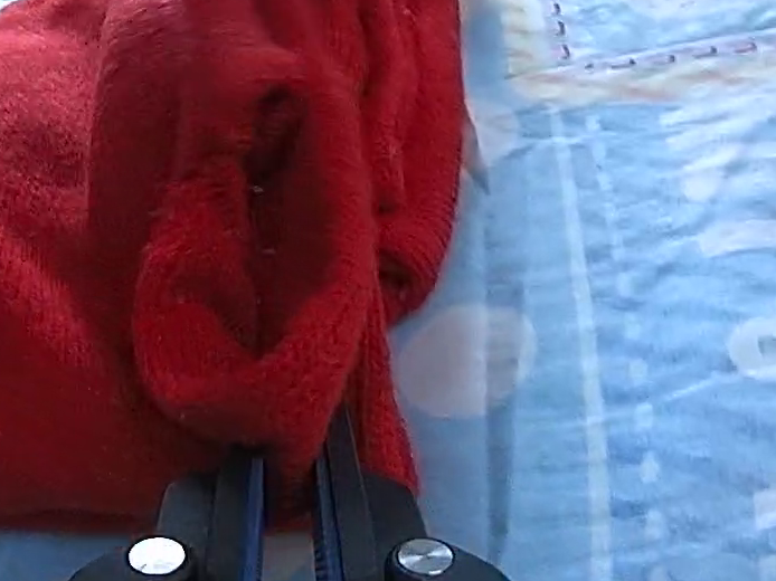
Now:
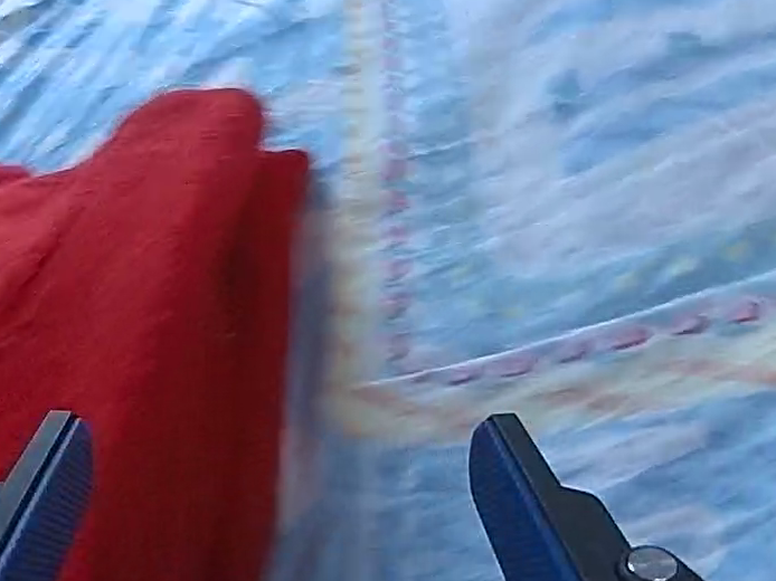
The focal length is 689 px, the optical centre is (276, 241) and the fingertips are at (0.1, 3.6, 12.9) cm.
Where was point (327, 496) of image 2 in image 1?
[523, 141]
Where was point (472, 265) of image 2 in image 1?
[613, 7]
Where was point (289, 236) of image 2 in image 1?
out of view
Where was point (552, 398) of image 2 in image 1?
[694, 77]
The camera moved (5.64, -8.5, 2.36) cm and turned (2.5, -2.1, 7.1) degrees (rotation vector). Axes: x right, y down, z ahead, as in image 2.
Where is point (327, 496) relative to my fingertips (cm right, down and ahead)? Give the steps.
Same point in image 1: (523, 141)
Lens distortion: small
Without the rotation = (523, 141) rotated by (-2.5, 2.1, -7.1) degrees = (538, 139)
Shift in y = 139 - 496 = -357 px
Pixels from centre = 139 - 241 = -102 px
Depth = (focal length * move down - pixels from centre * move ahead) / shift = (689 * (-8.5) - (-102) * 2.36) / (-357) = (-5856.5 - (-240.72)) / (-357) = -5615.78 / (-357) = 15.7 cm
Right of the camera: about 1.2 cm
Down from the camera: about 6.1 cm
Offset = (right, down, depth) - fingertips = (1.2, 6.1, 15.7) - (0.1, 3.6, 12.9) = (1.1, 2.5, 2.8) cm
Would closing now pinch that exact spot? no
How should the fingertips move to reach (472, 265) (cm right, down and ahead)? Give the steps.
Same point in image 1: (613, 7)
Lens distortion: too large to triangulate
Estimated depth: about 16.6 cm
Right of the camera: about 4.9 cm
Down from the camera: about 0.6 cm
Offset = (right, down, depth) - fingertips = (4.9, 0.6, 16.6) - (0.1, 3.6, 12.9) = (4.8, -3.0, 3.7) cm
Would closing now pinch that exact spot? no
